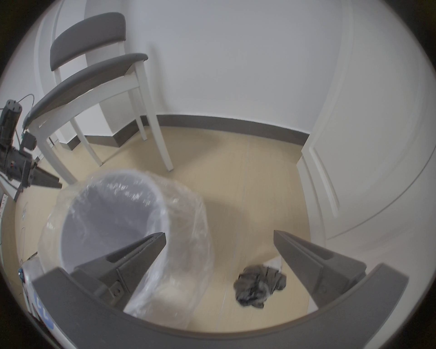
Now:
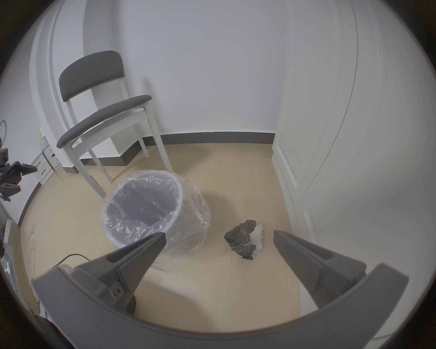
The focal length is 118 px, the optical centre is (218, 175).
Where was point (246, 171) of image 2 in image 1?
[265, 175]
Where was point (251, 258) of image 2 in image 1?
[262, 306]
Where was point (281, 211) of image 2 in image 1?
[304, 237]
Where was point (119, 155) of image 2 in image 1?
[112, 134]
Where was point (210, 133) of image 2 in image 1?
[225, 119]
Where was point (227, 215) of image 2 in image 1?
[236, 237]
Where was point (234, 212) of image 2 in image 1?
[246, 232]
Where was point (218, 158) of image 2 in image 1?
[231, 152]
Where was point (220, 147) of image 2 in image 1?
[235, 137]
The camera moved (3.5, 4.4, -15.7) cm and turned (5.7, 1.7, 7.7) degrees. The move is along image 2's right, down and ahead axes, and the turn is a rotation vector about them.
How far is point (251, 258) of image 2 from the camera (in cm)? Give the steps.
In image 1: (262, 306)
Lens distortion: too large to triangulate
Depth ≈ 29.1 cm
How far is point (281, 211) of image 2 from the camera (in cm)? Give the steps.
In image 1: (304, 237)
Lens distortion: too large to triangulate
Depth ≈ 45.8 cm
